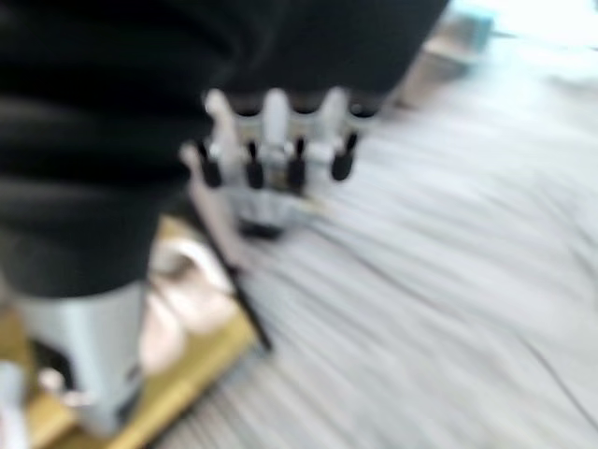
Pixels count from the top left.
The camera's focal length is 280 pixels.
Please determine how far apart the point at <141, 116> and the point at <89, 363> are.
A. 0.252 m
B. 0.140 m
C. 0.043 m
D. 0.078 m
Answer: B.
How far from the camera would you say the point at <89, 363> is?
A. 0.143 m
B. 0.069 m
C. 0.294 m
D. 0.034 m
Answer: A.
Roughly how far is the point at <267, 50> from the point at <164, 116> in the actual scene?
A. 0.062 m
B. 0.035 m
C. 0.111 m
Answer: B.
If I'm looking through this camera, how far away is the point at <267, 50>?
A. 0.039 m
B. 0.160 m
C. 0.079 m
D. 0.019 m
Answer: C.
Estimate the distance from the camera to the point at <89, 221>.
A. 0.039 m
B. 0.075 m
C. 0.147 m
Answer: B.
What's the camera depth reading for the point at <106, 232>?
A. 0.032 m
B. 0.082 m
C. 0.131 m
D. 0.051 m
Answer: B.
